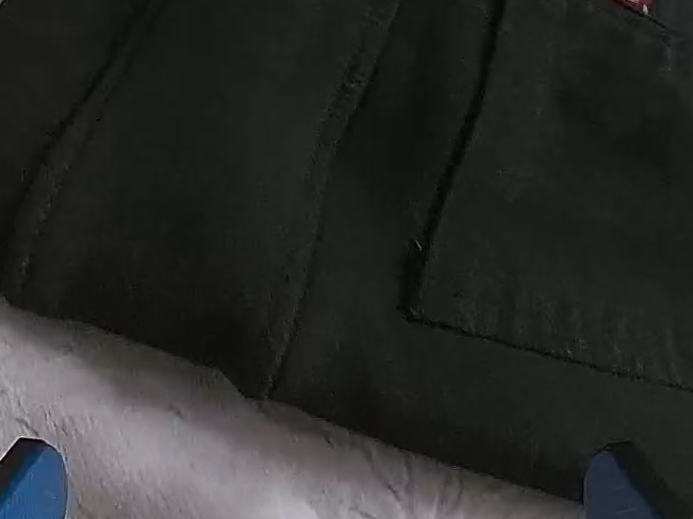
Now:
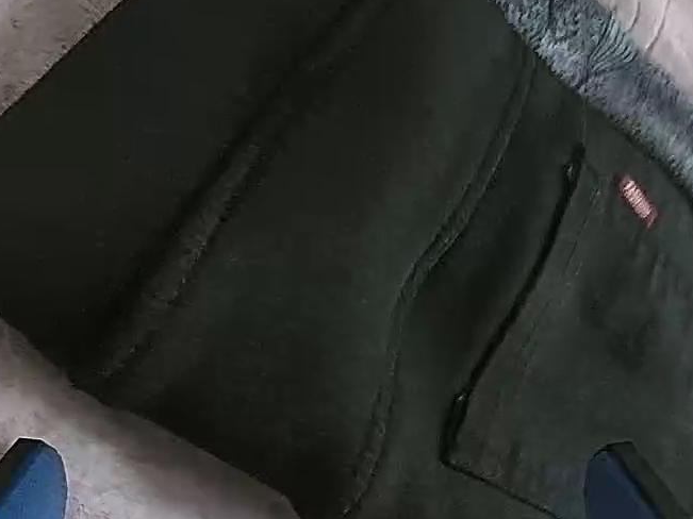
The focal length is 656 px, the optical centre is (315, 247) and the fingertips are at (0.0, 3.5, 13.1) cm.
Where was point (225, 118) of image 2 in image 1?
[93, 46]
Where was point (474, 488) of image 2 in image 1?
[454, 342]
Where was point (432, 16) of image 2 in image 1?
out of view
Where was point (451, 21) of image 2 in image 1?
out of view
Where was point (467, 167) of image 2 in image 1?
[360, 5]
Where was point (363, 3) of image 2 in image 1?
out of view
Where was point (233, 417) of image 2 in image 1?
[136, 303]
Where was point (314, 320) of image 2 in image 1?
[198, 198]
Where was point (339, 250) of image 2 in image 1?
[215, 125]
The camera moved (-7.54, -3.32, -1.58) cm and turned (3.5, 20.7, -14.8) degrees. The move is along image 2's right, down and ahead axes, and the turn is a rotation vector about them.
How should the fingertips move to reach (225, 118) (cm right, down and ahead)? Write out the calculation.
Same point in image 1: (93, 46)
Lens distortion: significant, but it mostly cancels in the depth
Without the rotation = (93, 46) rotated by (-3.5, -20.7, 14.8) degrees = (-140, -39)
Disparity in x = -140 − 225 = -365 px
Pixels from centre = -140 − 315 = -455 px
Depth = (focal length × move right − pixels from centre × move ahead) / disparity = (656 × (-7.54) − (-455) × (-1.58)) / (-365) = (-4946.24 − 718.9) / (-365) = -5665.14 / (-365) = 15.5 cm
Right of the camera = (x − centre x) × depth / focal length = (225 − 315) × 15.5 / 656 = -2.1 cm
Down from the camera = (y − centre y) × depth / focal length = (118 − 247) × 15.5 / 656 = -3.0 cm
Offset = (right, down, depth) − fingertips = (-2.1, -3.0, 15.5) − (0.0, 3.5, 13.1) = (-2.1, -6.5, 2.4) cm
Between the fingers? no
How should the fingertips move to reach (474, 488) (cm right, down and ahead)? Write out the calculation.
Same point in image 1: (454, 342)
Lens distortion: significant, but it mostly cancels in the depth
Without the rotation = (454, 342) rotated by (-3.5, -20.7, 14.8) degrees = (182, 385)
Disparity in x = 182 − 474 = -292 px
Pixels from centre = 182 − 315 = -133 px
Depth = (focal length × move right − pixels from centre × move ahead) / disparity = (656 × (-7.54) − (-133) × (-1.58)) / (-292) = (-4946.24 − 210.14) / (-292) = -5156.38 / (-292) = 17.7 cm
Right of the camera ≈ 4.6 cm
Down from the camera ≈ 7.0 cm
Offset = (right, down, depth) − fingertips = (4.6, 7.0, 17.7) − (0.0, 3.5, 13.1) = (4.6, 3.5, 4.6) cm
Between the fingers? no
